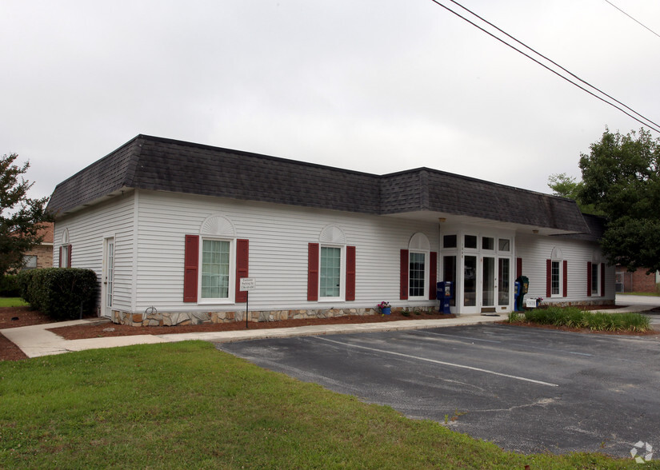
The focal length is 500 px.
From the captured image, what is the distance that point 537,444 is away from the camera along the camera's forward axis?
4906mm

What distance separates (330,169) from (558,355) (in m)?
8.32

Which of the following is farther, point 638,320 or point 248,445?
point 638,320

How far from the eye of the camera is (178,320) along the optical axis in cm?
1262

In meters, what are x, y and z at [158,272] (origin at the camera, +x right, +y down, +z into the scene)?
(-4.26, 0.94, 12.43)

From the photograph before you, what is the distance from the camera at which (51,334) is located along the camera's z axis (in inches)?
440

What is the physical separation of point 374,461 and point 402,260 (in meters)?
13.2

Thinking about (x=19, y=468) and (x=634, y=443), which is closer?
(x=19, y=468)

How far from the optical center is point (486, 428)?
538 cm

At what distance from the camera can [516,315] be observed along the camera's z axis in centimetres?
1677

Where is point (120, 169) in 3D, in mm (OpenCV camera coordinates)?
(-5213, -1622, 12469)

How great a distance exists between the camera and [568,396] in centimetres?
692

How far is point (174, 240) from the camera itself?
1268cm

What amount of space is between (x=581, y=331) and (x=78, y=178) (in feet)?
53.5

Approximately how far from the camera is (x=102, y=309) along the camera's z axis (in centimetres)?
1398

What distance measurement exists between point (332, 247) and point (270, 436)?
11.0 m

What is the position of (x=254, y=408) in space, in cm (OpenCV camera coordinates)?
(-84, 194, 561)

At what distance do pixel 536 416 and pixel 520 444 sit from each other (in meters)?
1.17

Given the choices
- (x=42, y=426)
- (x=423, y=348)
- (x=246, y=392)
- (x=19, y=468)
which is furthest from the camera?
(x=423, y=348)

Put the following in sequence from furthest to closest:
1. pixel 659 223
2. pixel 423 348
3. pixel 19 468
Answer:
1. pixel 659 223
2. pixel 423 348
3. pixel 19 468

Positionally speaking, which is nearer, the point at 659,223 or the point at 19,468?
the point at 19,468

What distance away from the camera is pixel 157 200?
12.4 m

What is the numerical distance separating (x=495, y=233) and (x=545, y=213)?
2.19m
